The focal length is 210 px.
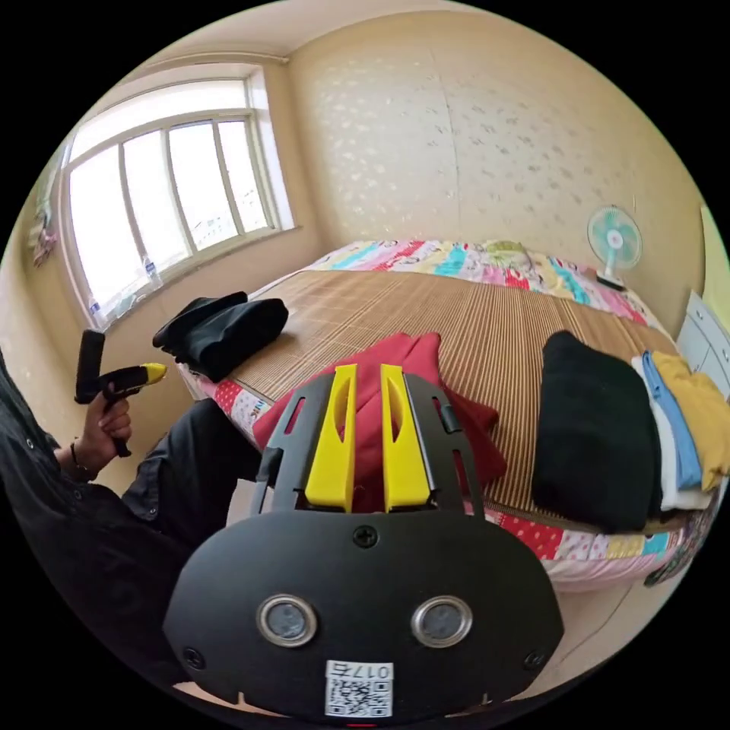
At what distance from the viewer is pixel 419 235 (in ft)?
5.04

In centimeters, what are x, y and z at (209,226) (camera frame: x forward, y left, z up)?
(126.4, 134.2, 123.4)

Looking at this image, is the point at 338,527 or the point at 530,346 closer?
the point at 338,527

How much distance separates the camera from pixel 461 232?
53.09 inches

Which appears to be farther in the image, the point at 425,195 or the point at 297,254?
the point at 297,254

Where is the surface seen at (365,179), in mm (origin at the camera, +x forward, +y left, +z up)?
(1388, 11, 1646)

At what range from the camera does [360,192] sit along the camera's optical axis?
1.50 m

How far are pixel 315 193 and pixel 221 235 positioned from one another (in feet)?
3.33

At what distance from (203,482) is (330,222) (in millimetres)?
2314

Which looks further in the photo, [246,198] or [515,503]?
[246,198]

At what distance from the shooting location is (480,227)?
1.25 metres

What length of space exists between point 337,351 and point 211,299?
2.225 feet

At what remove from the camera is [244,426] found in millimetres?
448

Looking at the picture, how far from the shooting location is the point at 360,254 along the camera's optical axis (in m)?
1.44

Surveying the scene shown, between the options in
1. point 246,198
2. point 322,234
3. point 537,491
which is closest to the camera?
point 537,491

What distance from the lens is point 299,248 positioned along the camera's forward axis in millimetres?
1830

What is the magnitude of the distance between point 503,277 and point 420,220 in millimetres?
984

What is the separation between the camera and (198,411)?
48.4cm

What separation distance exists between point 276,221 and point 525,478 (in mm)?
2502

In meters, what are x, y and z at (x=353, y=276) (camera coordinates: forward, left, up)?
(1.064, 0.072, 0.502)

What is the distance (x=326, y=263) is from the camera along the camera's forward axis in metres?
1.40

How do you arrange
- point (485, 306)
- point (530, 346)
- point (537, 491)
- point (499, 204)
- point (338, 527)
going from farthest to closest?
point (499, 204) > point (485, 306) > point (530, 346) > point (537, 491) > point (338, 527)

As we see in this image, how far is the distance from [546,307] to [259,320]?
1028mm
